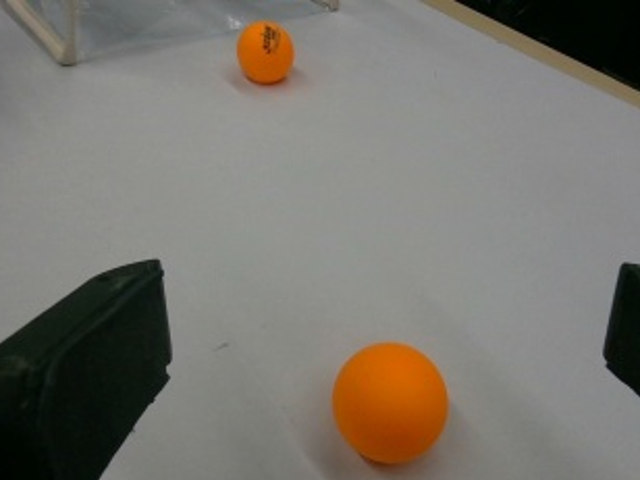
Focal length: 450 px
In camera coordinates, the orange ball at x=389, y=402 has a depth of 143 millimeters.
The physical width of the orange ball at x=389, y=402 comes out to 38 millimeters.
